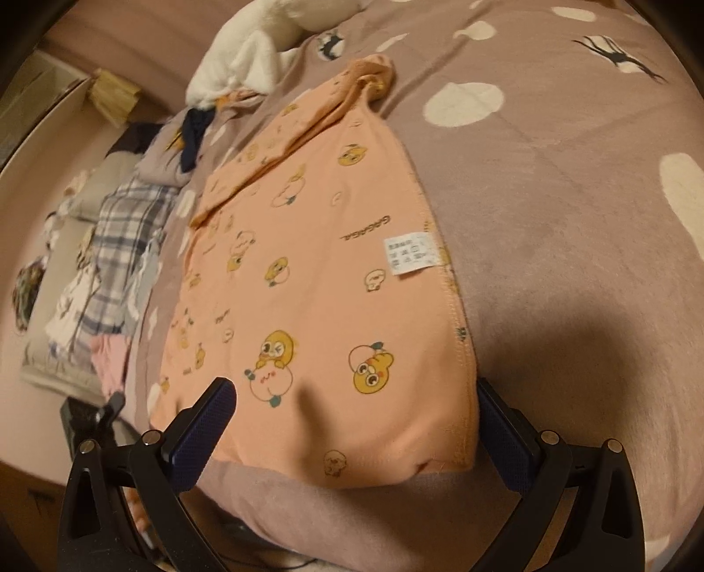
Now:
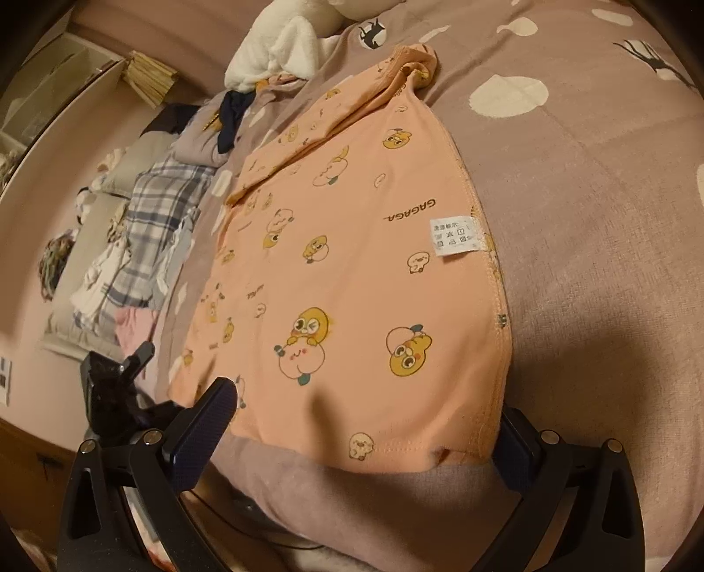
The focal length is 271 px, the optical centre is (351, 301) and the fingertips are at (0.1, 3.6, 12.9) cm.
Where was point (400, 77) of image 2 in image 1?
[355, 91]
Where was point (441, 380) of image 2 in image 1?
[406, 395]
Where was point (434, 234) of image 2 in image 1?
[389, 253]
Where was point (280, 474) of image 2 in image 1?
[263, 494]
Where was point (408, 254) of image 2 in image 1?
[365, 272]
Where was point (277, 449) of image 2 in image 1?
[257, 469]
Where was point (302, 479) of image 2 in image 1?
[284, 498]
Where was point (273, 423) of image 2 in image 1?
[250, 445]
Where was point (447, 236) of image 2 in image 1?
[402, 254]
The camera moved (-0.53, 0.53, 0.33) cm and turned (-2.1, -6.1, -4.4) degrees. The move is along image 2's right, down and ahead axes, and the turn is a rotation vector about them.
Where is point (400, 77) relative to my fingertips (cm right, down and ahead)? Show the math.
Same point in image 1: (355, 91)
Lens distortion: too large to triangulate
Estimated depth ≈ 18.2 cm
Right of the camera ≈ 4.5 cm
Down from the camera ≈ -20.5 cm
From the fingertips = (right, down, depth) - fingertips = (4.5, -20.5, 18.2) - (0.1, 3.6, 12.9) = (4.4, -24.1, 5.3) cm
Would closing now pinch that exact spot? no
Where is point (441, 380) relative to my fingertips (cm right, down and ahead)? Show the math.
Same point in image 1: (406, 395)
Lens distortion: too large to triangulate
Estimated depth ≈ 9.7 cm
Right of the camera ≈ 3.5 cm
Down from the camera ≈ 3.0 cm
From the fingertips = (right, down, depth) - fingertips = (3.5, 3.0, 9.7) - (0.1, 3.6, 12.9) = (3.4, -0.6, -3.2) cm
Would closing now pinch that exact spot? maybe
